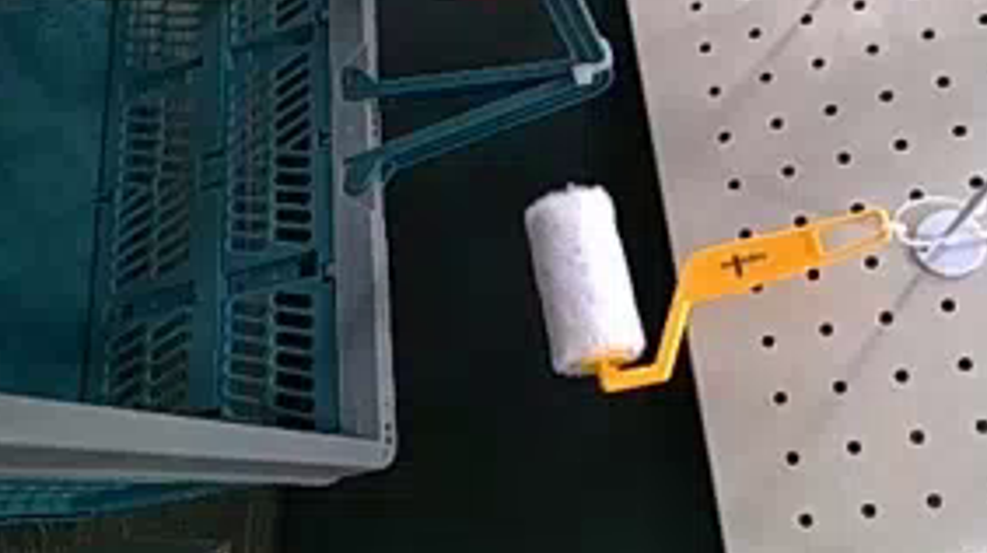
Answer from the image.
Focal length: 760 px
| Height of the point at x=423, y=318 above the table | 0.0in. |
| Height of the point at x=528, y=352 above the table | 0.0in. |
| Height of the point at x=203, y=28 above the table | 5.2in. |
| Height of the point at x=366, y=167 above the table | 5.3in. |
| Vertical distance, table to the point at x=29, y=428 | 11.0in. |
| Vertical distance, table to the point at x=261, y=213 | 5.1in. |
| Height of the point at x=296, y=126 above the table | 5.1in. |
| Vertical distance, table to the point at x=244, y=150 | 5.1in. |
